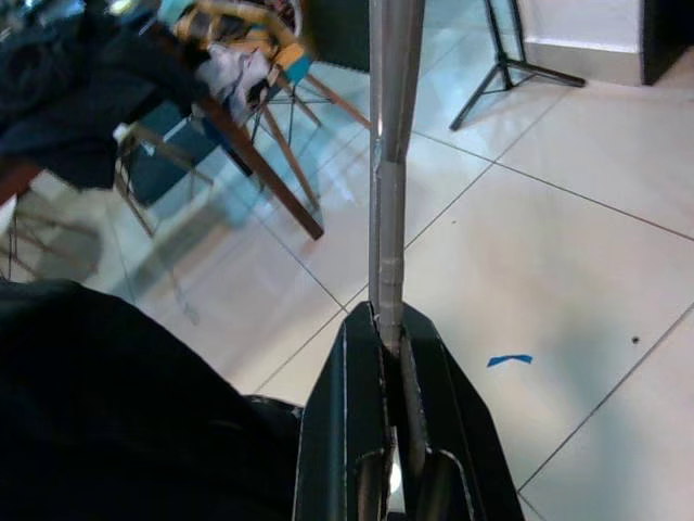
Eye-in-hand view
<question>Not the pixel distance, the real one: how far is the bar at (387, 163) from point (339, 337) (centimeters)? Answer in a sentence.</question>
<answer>The estimated distance from point (339, 337) to the bar at (387, 163) is 3.4 centimeters.</answer>
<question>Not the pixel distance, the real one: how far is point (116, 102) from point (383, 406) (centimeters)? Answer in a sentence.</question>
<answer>The estimated distance from point (383, 406) to point (116, 102) is 99.0 centimeters.</answer>
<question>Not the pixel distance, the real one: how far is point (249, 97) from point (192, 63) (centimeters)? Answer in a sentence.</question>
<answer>The estimated distance from point (192, 63) to point (249, 97) is 16.0 centimeters.</answer>
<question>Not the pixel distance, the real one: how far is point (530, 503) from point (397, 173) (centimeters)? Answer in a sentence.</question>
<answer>The estimated distance from point (397, 173) to point (530, 503) is 84.4 centimeters.</answer>
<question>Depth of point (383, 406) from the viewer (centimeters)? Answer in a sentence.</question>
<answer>In camera coordinates, point (383, 406) has a depth of 7.0 centimeters.</answer>
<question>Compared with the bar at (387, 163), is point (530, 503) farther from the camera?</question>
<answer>Yes</answer>
